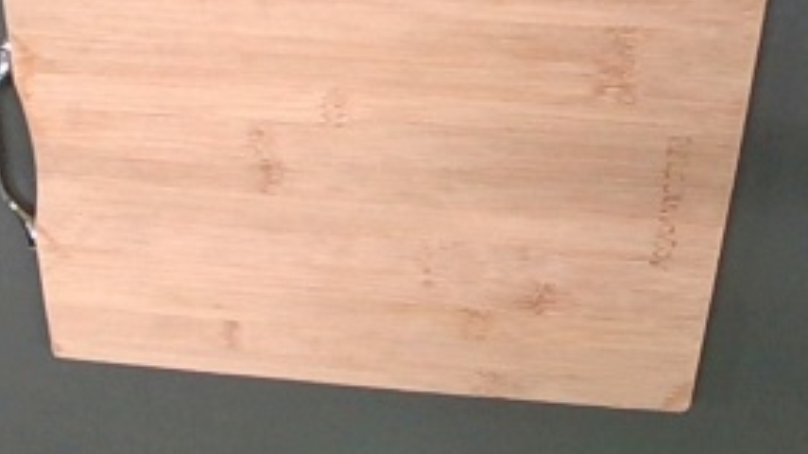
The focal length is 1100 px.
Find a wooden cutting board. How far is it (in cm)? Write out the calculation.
Pixel: (378, 157)
Endpoints: (30, 136), (732, 180)
Size in the image = √((732 - 30)² + (180 - 136)²) = 703 px
True size ≈ 32.5 cm
Distance = focal length × true size / size in the image = 1100 × 32.5 / 703 = 50.9 cm
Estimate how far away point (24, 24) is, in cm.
49.4
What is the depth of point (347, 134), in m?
0.500
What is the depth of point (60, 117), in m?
0.513
